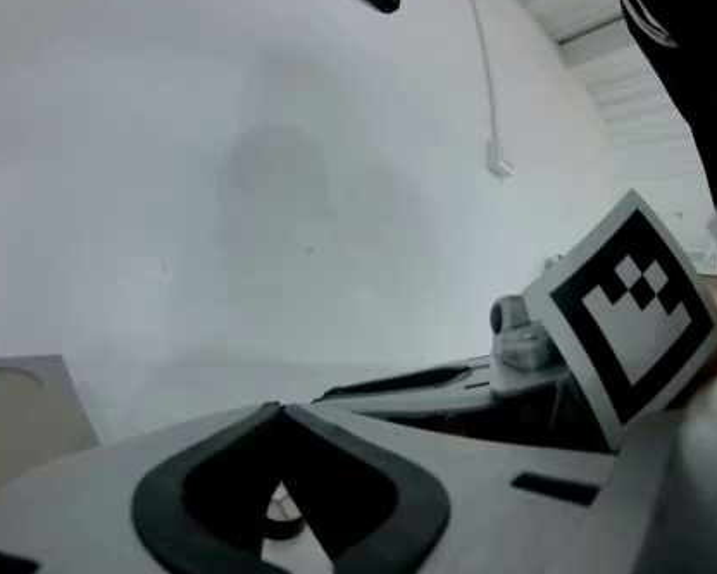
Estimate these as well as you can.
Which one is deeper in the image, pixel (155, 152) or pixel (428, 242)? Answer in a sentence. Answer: Pixel (428, 242) is deeper.
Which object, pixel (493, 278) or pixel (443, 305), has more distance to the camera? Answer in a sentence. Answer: Pixel (493, 278) is deeper.
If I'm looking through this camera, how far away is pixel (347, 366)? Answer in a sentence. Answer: That's 0.544 m.
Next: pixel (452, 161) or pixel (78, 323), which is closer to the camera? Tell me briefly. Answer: Looks like pixel (78, 323).
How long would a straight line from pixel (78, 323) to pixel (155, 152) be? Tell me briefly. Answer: Straight line: 0.322 m.
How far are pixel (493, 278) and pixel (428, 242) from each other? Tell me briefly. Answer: 0.307 m
